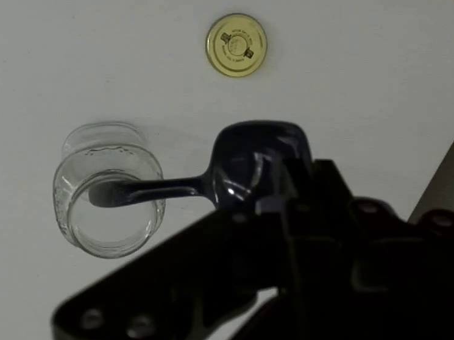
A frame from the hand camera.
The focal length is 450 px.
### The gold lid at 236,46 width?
6.6 centimeters.

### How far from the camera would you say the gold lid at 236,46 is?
47.3 centimeters.

